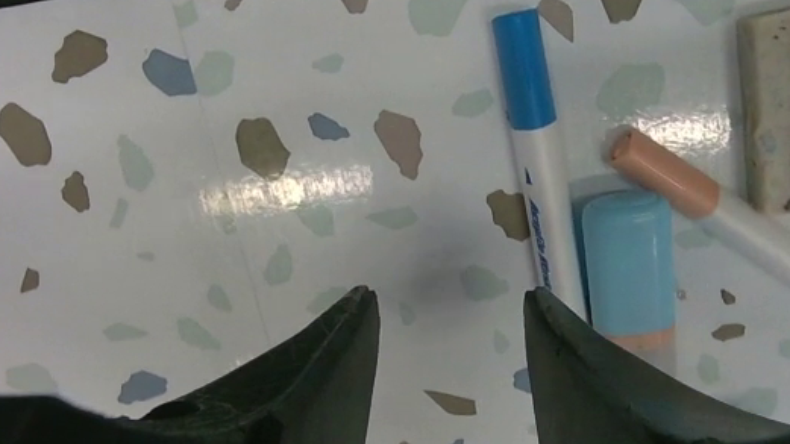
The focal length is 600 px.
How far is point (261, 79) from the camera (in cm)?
16.7
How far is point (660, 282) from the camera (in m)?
0.167
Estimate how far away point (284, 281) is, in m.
0.187
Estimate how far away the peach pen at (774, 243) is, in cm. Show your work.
Real size ≈ 1.3 cm
Opposite edges: (760, 266), (785, 229)
Size in the image = √((785 - 760)² + (266 - 229)²) = 45 px
Distance from the camera = focal length · real size / size in the image = 600 · 1.3 / 45 = 17.3 cm
